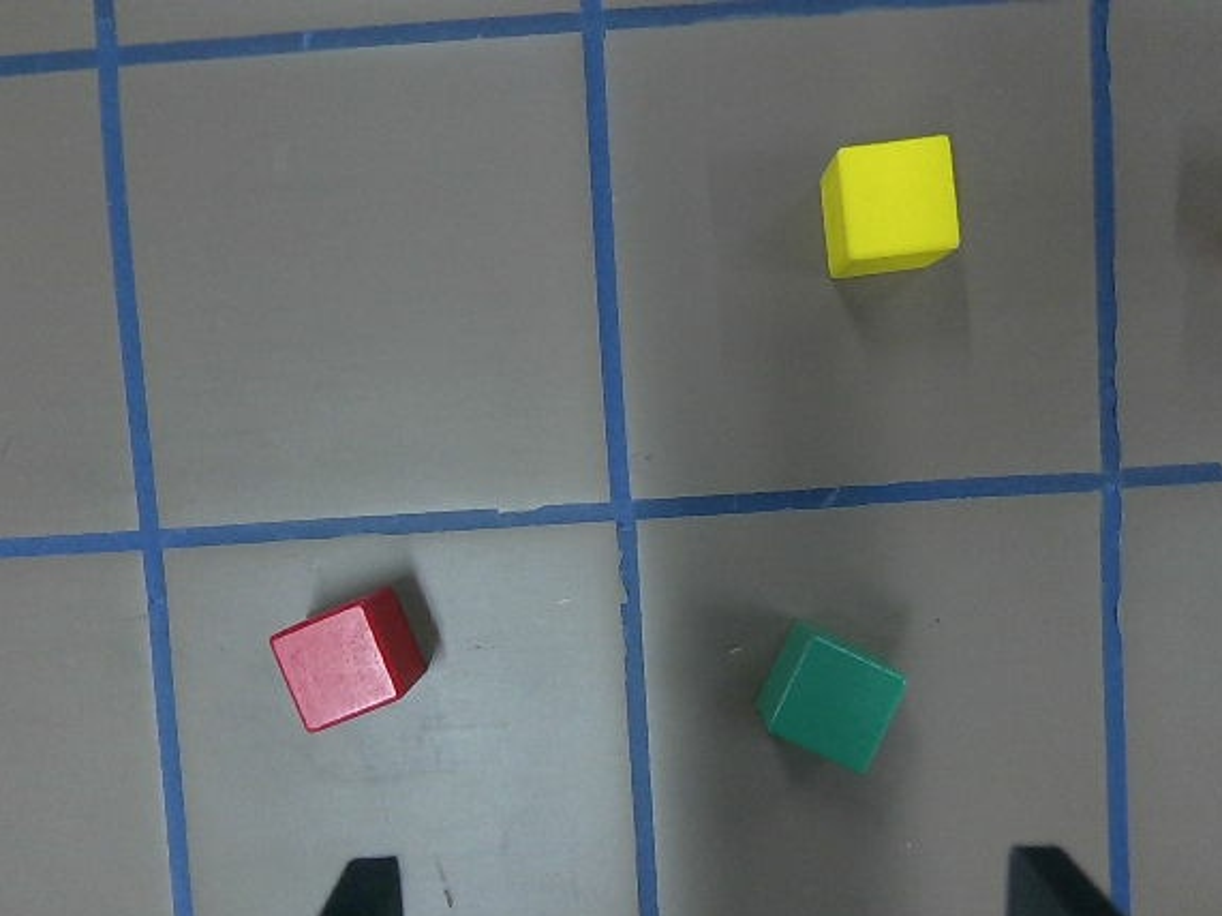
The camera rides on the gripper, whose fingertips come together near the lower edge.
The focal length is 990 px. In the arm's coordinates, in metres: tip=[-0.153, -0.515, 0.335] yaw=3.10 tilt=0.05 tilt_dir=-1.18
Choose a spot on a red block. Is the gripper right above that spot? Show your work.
Red block: pixel (349, 662)
Spot straight below the gripper: (660, 592)
Gap right in the picture ≈ -0.143 m
Gap up in the picture ≈ -0.025 m
Picture right, in the arm's axes = (cos(yaw), sin(yaw)) = (cos(3.10), sin(3.10)) = (-0.999, 0.042)
Picture up, in the arm's axes = (-sin(yaw), cos(yaw)) = (-0.042, -0.999)
Move = gap right × picture right + gap up × picture up = -0.143 × (-0.999, 0.042) + (-0.025) × (-0.042, -0.999) = (0.144, 0.019) m
Target = tip + move = (-0.153, -0.515) + (0.144, 0.019) = (-0.009, -0.496) m
Distance to move = √(0.144² + 0.019²) = 0.145 m
Lined up (within 0.02 m)? 0.145 ≥ 0.02, so no
